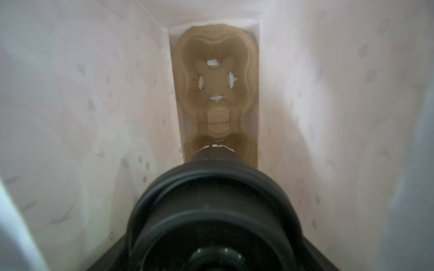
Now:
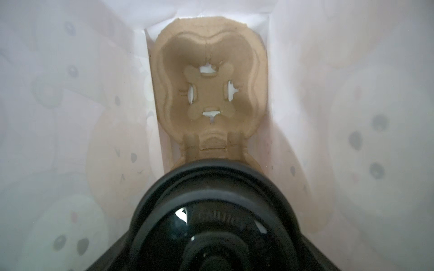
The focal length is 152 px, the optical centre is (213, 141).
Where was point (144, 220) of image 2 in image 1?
on the gripper
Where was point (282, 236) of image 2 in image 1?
on the gripper
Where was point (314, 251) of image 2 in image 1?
on the gripper
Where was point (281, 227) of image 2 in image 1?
on the gripper
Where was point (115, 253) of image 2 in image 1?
on the gripper
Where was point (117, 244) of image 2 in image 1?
on the gripper
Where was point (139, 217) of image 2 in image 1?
on the gripper
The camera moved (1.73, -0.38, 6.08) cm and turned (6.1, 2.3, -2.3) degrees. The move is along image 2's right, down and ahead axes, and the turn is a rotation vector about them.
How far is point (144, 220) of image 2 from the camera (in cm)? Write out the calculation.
Same point in image 1: it moves with the camera, so can't triangulate
Depth by eye ≈ 7.7 cm
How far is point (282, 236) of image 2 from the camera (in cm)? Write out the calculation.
Same point in image 1: it moves with the camera, so can't triangulate
Depth by eye ≈ 6.5 cm
